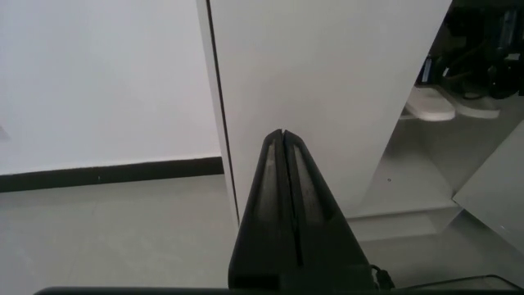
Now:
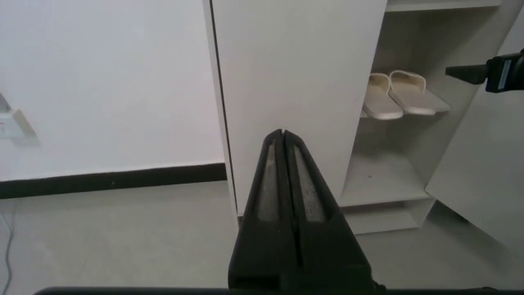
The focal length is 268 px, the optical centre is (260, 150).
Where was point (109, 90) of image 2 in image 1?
[82, 75]
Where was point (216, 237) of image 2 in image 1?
[214, 242]
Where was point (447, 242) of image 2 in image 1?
[470, 252]
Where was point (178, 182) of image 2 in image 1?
[171, 177]
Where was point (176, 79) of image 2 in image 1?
[163, 62]
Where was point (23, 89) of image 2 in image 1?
out of view
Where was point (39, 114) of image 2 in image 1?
[1, 102]
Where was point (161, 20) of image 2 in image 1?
out of view
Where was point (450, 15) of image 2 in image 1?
out of view
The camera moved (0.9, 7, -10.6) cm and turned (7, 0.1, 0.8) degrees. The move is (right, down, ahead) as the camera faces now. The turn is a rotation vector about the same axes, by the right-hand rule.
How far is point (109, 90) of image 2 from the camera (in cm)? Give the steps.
Match in image 1: (82, 75)
Lens distortion: small
Without the rotation = (82, 75) rotated by (-7, -0.1, -0.8) degrees = (85, 112)
Parallax in x = 85 - 109 = -24 px
Pixels from centre = 85 - 260 = -175 px
Depth = (focal length · move right - pixels from centre · move ahead) / parallax = (268 · 0.9 - (-175) · (-10.6)) / (-24) = (241.2 - 1855) / (-24) = -1613.8 / (-24) = 67.2 cm
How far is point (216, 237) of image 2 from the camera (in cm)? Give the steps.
Match in image 1: (214, 242)
Lens distortion: small
Without the rotation = (214, 242) rotated by (-7, -0.1, -0.8) degrees = (213, 281)
Parallax in y = 281 - 237 = 44 px
Pixels from centre = 281 - 150 = 131 px
Depth = (focal length · move down - pixels from centre · move ahead) / parallax = (268 · 7 - 131 · (-10.6)) / 44 = (1876 - (-1388.6)) / 44 = 3264.6 / 44 = 74.2 cm
